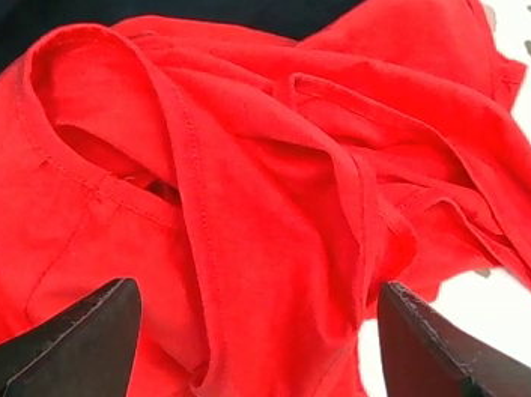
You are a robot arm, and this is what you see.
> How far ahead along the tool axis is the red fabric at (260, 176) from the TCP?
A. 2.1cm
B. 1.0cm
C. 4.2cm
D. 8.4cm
D
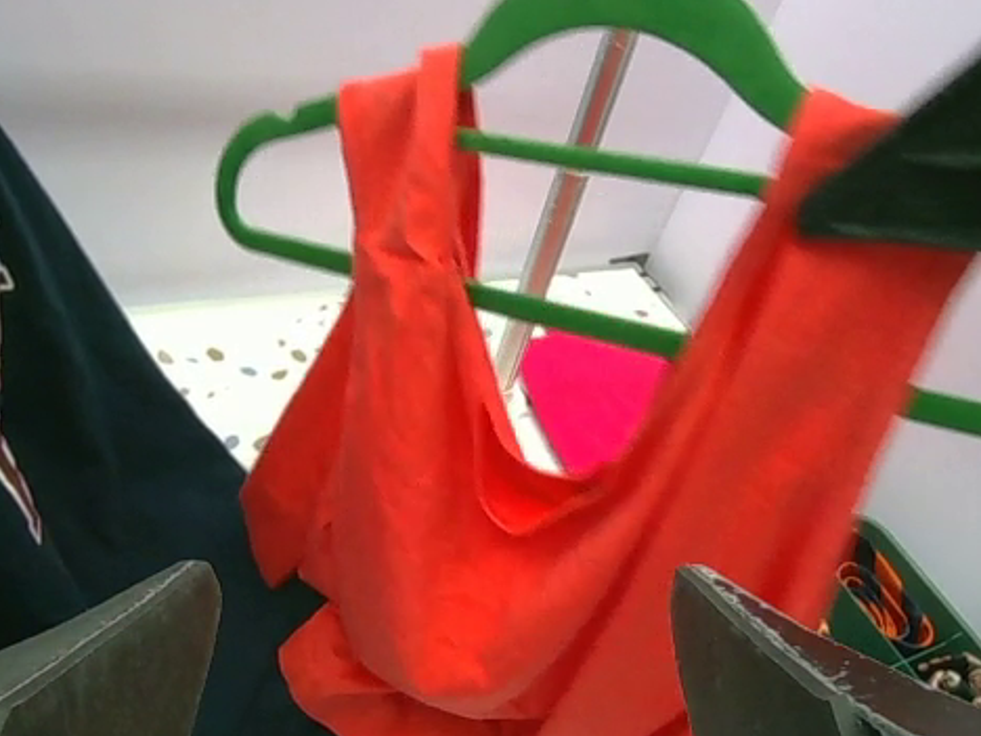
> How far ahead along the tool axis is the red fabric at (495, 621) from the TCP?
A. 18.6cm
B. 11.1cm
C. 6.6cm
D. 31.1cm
B
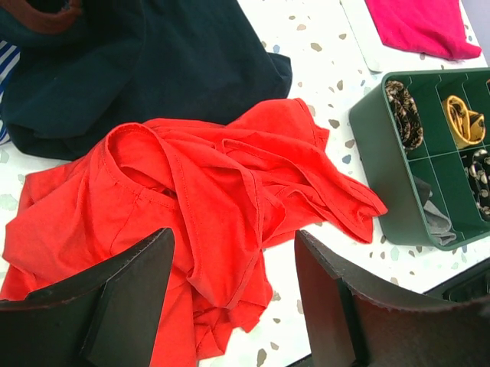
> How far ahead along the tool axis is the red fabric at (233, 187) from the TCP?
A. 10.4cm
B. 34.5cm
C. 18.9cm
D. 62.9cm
A
